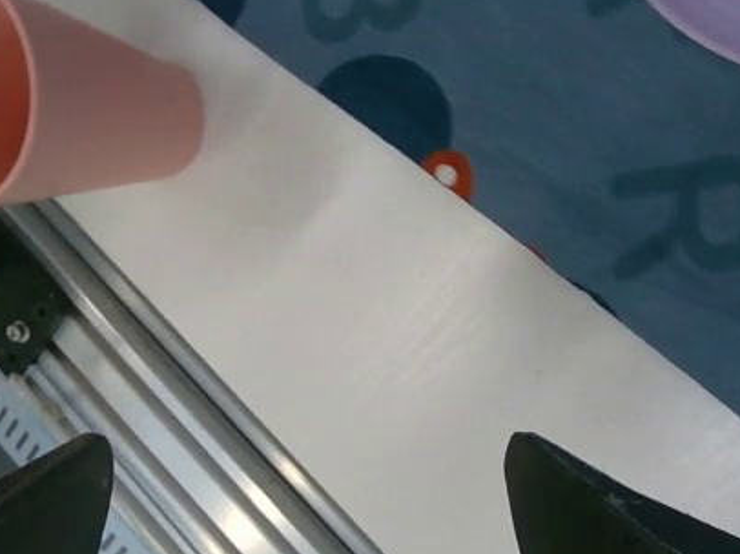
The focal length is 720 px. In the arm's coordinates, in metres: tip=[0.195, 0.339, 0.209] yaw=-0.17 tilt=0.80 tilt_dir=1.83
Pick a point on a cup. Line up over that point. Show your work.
Cup: at (6, 102)
Spot straight below the gripper: (481, 326)
Error right in the picture: about -0.202 m
Error up in the picture: about 0.098 m
Picture right, in the arm's axes = (cos(yaw), sin(yaw)) = (cos(-0.17), sin(-0.17)) = (0.986, -0.169)
Picture up, in the arm's axes = (-sin(yaw), cos(yaw)) = (0.169, 0.986)
Move = error right * picture right + error up * picture up = -0.202 * (0.986, -0.169) + 0.098 * (0.169, 0.986) = (-0.183, 0.131) m
Target = tip + move = (0.195, 0.339) + (-0.183, 0.131) = (0.012, 0.470) m
Length of the move = sqrt((-0.183)^2 + 0.131^2) = 0.225 m
Lined up before the move (within 0.02 m)? 0.225 >= 0.02, so no
